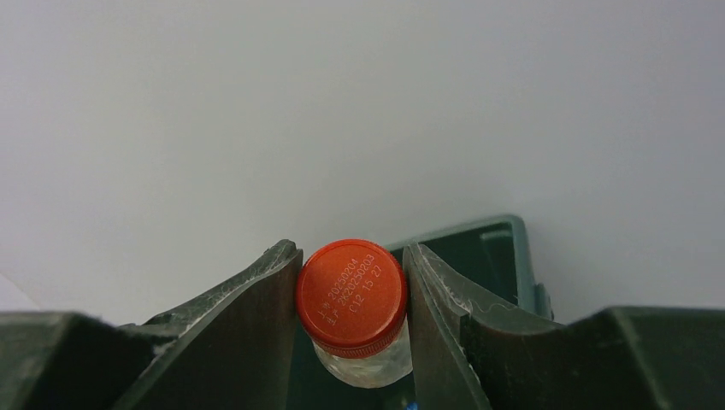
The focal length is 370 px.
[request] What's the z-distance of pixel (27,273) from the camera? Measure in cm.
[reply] approx. 68 cm
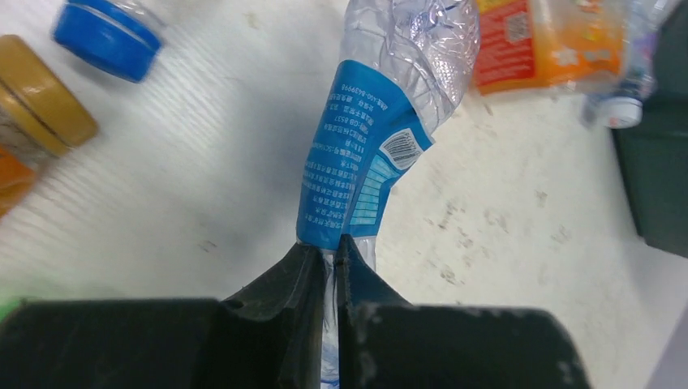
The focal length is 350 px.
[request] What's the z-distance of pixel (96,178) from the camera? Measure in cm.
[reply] approx. 16 cm
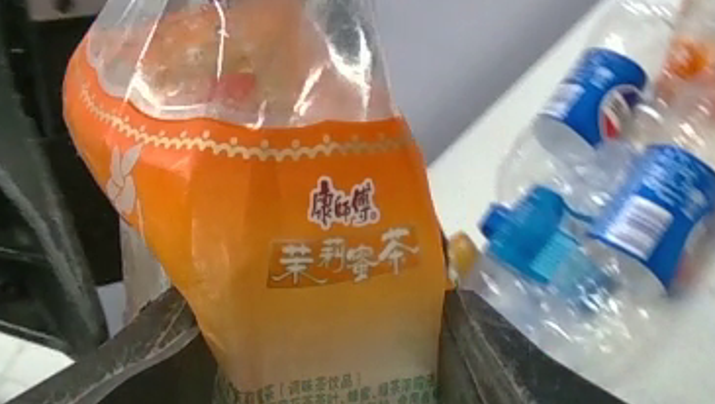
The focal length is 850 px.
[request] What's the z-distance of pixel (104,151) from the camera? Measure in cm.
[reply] approx. 13 cm
